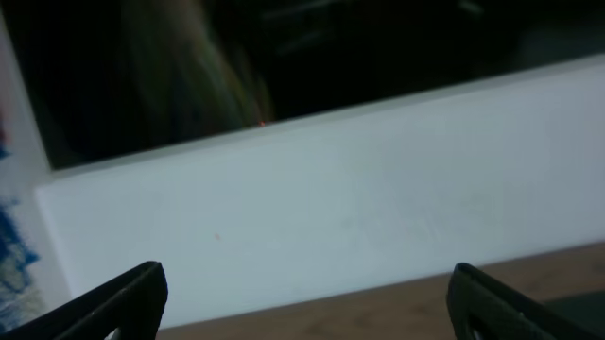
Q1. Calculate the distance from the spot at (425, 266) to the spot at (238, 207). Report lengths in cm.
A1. 42.0 centimetres

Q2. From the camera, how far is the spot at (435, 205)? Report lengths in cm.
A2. 64.4 centimetres

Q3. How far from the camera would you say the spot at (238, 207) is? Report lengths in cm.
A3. 63.6 centimetres

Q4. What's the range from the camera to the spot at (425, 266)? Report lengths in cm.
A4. 66.0 centimetres

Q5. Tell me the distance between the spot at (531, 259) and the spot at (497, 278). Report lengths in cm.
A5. 11.2 centimetres

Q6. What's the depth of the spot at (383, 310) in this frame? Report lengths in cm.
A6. 57.9 centimetres

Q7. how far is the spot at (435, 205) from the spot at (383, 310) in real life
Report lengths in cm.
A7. 23.8 centimetres

